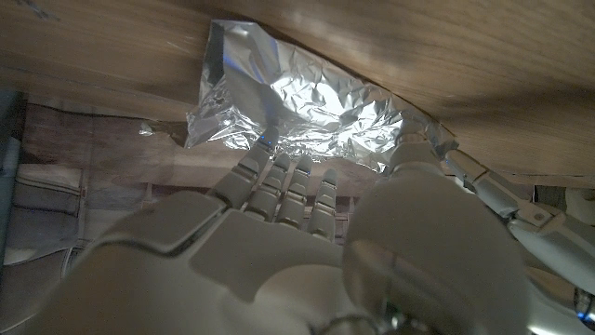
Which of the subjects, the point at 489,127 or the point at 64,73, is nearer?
the point at 489,127

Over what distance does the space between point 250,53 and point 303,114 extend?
0.174ft

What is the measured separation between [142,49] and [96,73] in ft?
0.501

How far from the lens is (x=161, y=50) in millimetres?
181

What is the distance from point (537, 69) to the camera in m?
0.126

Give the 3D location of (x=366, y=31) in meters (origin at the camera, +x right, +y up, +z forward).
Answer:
(0.037, 0.076, 0.118)

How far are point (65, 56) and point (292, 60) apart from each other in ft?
0.936

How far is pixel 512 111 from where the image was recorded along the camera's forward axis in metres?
0.185

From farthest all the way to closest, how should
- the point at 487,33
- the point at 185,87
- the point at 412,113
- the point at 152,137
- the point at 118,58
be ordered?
the point at 152,137, the point at 185,87, the point at 118,58, the point at 412,113, the point at 487,33

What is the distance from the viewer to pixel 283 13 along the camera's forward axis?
0.379 feet

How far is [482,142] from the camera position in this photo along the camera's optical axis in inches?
11.49

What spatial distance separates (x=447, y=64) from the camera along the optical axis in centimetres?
13.6

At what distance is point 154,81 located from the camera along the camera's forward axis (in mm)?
264

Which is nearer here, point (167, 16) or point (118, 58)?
point (167, 16)

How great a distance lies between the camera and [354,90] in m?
0.152

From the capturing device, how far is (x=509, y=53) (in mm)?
117

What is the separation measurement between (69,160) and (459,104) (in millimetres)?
877

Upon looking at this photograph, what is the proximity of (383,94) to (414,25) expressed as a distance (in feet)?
0.173

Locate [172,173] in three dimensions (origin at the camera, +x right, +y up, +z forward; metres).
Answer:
(-0.374, 0.004, 0.599)

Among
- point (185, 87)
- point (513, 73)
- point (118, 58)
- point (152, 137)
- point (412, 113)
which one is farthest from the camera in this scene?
point (152, 137)

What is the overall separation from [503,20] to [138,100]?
505 mm

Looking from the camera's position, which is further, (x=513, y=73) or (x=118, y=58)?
(x=118, y=58)

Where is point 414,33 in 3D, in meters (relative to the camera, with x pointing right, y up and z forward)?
(0.062, 0.072, 0.114)
